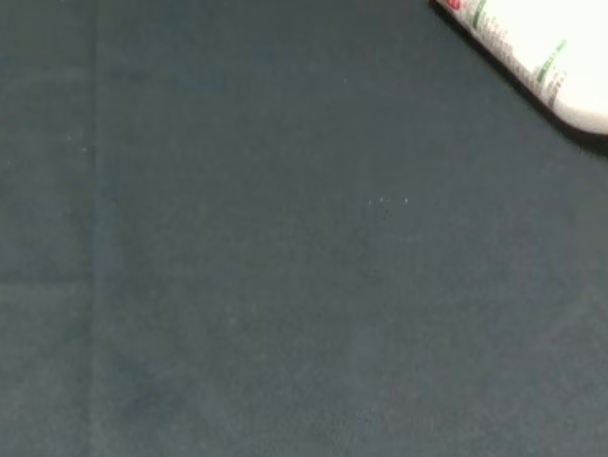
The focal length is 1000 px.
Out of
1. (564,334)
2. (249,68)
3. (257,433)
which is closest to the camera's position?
(257,433)

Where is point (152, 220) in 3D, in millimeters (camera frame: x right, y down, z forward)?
(-64, -4, 420)

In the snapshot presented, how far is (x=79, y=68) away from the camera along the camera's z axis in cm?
46.2

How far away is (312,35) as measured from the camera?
48.8 centimetres

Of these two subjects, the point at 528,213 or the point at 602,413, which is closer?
the point at 602,413

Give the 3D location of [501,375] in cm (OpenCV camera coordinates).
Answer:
(7.7, 5.7, 39.8)

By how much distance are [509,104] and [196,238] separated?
0.533ft

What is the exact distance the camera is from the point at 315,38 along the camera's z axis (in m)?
0.487

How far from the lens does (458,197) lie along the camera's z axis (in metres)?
0.444

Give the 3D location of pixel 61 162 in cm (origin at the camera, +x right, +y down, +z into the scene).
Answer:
(-10.5, -2.9, 43.2)

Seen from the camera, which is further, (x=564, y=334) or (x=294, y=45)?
(x=294, y=45)

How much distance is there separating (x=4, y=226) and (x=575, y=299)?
23.7 cm

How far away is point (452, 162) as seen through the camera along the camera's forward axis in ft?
1.489

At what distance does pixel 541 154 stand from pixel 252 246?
0.140m

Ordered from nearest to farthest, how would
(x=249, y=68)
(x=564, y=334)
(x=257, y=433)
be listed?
1. (x=257, y=433)
2. (x=564, y=334)
3. (x=249, y=68)

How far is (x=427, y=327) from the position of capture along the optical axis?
0.406 meters

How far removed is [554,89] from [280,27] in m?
0.131

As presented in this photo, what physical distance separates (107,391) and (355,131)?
0.166 meters

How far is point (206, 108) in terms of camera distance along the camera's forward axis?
0.457m

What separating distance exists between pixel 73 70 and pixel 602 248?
24.7 centimetres

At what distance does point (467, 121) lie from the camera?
1.535 feet

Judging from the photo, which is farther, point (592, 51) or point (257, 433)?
point (592, 51)

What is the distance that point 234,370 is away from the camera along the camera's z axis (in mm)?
386
